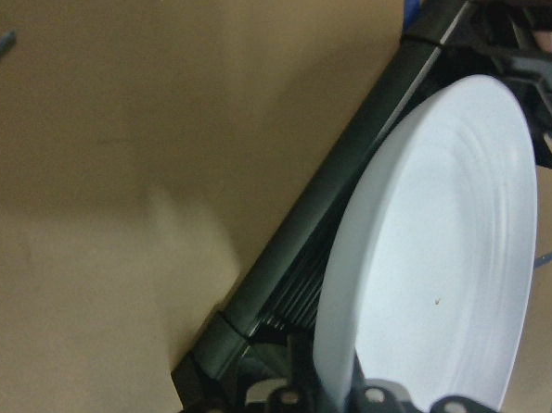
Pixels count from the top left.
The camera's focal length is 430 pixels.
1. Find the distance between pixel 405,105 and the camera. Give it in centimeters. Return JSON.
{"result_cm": 19.0}
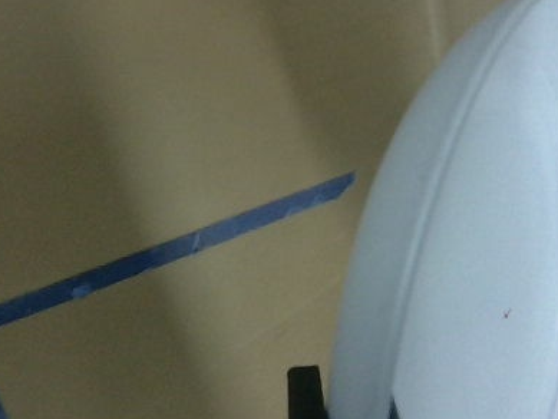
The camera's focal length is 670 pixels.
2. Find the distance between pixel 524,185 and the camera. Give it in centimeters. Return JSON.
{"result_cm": 21.5}
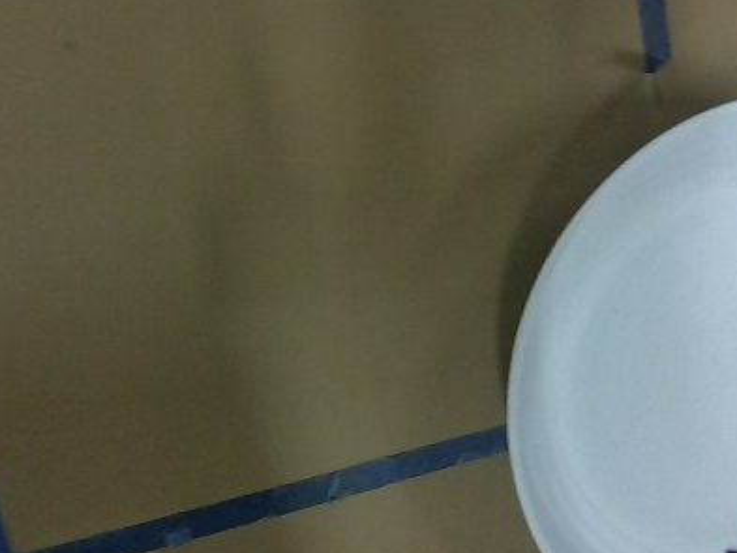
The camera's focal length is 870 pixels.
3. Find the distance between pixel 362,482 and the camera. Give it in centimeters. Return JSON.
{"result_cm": 29.2}
